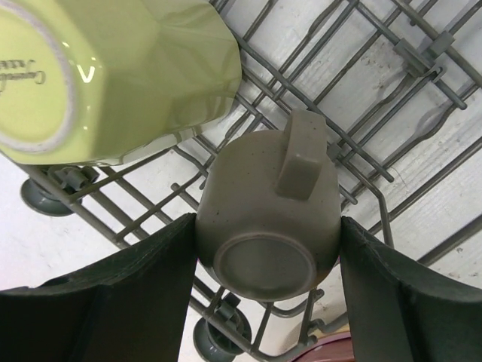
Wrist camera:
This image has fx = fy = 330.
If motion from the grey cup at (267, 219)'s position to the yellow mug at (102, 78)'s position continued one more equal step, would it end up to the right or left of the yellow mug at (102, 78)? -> Left.
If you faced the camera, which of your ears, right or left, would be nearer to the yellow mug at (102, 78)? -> Right.
